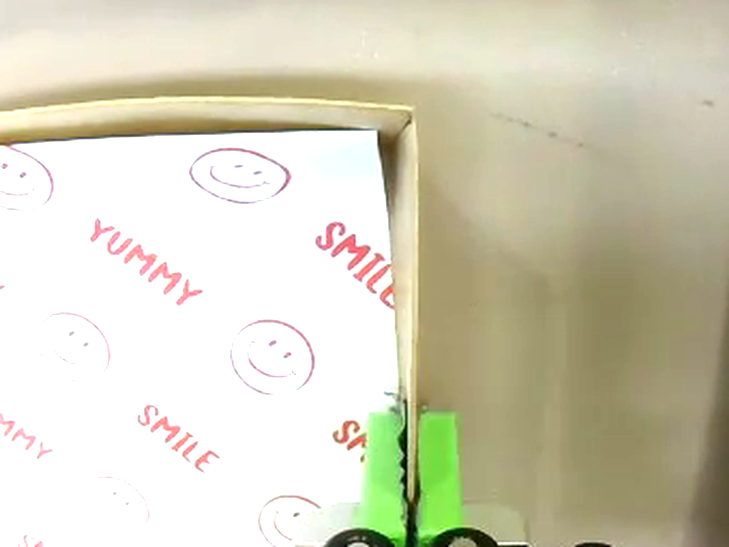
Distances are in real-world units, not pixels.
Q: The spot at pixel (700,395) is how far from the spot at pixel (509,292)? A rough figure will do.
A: about 47 millimetres
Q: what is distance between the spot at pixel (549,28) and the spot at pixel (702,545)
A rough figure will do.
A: about 121 millimetres
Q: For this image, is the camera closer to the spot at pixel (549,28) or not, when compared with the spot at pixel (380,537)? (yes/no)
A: no
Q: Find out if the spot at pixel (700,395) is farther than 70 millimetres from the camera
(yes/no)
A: yes
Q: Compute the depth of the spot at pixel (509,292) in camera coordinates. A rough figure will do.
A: about 150 millimetres
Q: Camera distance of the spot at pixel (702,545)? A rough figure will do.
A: about 163 millimetres
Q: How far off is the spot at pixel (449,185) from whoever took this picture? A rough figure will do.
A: about 145 millimetres
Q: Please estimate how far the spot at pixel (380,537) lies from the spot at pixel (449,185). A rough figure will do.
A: about 68 millimetres
